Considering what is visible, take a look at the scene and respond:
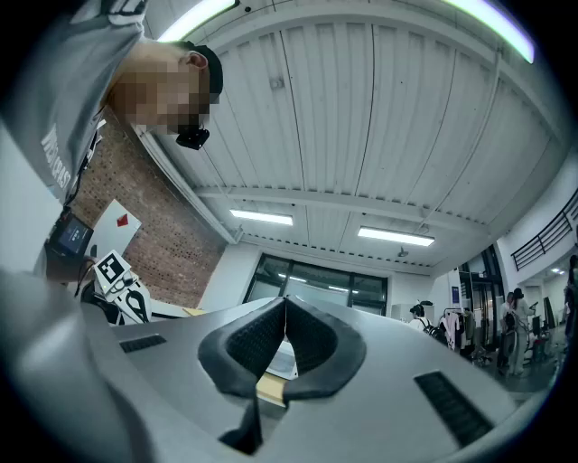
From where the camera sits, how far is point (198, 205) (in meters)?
2.64

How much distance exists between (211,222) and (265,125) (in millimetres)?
2648

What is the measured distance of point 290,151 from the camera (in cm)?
156.0

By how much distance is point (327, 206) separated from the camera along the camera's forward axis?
1.89 meters

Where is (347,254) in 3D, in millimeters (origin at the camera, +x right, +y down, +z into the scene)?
(1554, 640, 3328)

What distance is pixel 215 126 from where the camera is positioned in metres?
1.46

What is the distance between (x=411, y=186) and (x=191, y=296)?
4995 mm

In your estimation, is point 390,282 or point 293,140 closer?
point 293,140

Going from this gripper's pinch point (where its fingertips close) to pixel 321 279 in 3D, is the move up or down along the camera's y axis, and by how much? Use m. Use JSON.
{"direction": "down", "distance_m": 1.310}

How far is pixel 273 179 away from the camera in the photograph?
204.2cm

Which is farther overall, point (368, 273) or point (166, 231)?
point (368, 273)

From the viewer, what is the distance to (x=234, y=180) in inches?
90.54

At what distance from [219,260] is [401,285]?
16.744 feet

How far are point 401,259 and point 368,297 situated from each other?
1280 millimetres

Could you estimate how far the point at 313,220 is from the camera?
2.61 meters

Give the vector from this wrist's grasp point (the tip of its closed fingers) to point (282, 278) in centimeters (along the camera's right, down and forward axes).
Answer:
(-13.4, 132.9, 359.4)

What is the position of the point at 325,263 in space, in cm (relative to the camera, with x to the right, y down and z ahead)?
(102.6, 90.3, 351.2)

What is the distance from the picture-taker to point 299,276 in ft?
12.06

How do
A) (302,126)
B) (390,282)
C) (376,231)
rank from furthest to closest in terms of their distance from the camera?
(390,282)
(376,231)
(302,126)

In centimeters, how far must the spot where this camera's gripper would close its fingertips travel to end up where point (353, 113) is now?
158.2

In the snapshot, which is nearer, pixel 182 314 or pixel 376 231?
pixel 376 231

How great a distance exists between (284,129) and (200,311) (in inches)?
127.17

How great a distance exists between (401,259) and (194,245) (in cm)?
517.4

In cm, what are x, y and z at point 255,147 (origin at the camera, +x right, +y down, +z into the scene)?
(-43.0, -110.0, 164.1)

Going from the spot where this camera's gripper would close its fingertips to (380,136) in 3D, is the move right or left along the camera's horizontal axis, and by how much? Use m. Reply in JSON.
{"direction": "right", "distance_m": 0.949}

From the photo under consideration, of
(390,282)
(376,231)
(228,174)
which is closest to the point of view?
(376,231)

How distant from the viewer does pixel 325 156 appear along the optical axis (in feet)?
4.85
